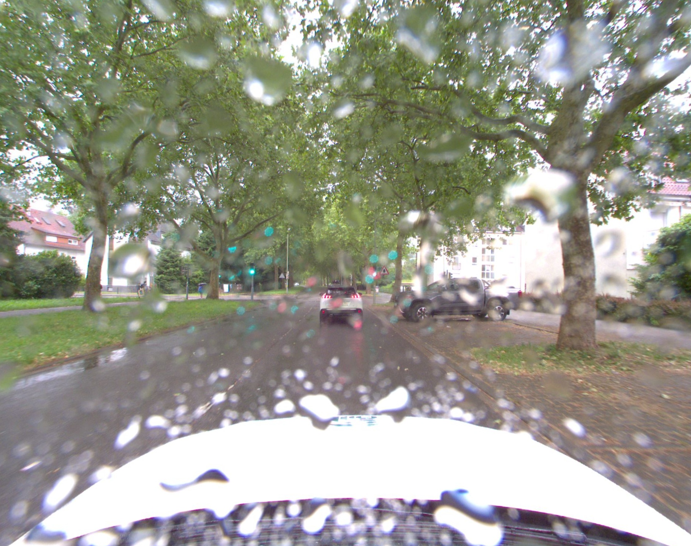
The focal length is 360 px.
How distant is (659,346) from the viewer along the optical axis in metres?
7.70

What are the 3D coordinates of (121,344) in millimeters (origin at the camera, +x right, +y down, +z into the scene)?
(-5677, 1780, 8978)

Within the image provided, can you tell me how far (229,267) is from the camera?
63884 millimetres

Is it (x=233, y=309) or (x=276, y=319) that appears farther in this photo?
(x=233, y=309)

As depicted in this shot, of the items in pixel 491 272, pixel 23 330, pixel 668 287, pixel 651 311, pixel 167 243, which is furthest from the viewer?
pixel 491 272

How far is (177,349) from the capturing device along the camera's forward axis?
8.26m

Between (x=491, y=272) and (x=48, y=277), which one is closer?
(x=48, y=277)

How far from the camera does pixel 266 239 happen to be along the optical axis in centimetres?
5657

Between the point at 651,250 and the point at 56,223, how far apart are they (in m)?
77.9

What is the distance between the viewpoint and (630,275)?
21.4 m

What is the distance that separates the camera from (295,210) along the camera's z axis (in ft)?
112

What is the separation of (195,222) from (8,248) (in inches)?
533

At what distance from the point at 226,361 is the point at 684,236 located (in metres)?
16.4

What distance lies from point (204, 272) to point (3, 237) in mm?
30830

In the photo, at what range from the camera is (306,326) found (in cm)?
1325

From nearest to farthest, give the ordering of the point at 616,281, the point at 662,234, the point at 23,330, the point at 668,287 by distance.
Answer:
1. the point at 23,330
2. the point at 662,234
3. the point at 668,287
4. the point at 616,281

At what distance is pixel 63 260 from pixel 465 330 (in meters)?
32.8

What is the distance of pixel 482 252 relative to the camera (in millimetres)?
59204

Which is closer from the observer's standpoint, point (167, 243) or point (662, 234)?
point (662, 234)

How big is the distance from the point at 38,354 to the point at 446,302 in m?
12.9

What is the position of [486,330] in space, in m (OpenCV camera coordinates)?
(4.61, 1.87, 11.73)

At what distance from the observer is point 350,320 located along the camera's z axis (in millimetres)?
14033

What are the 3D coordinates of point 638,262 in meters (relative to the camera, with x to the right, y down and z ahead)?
(14.38, -0.49, 17.79)
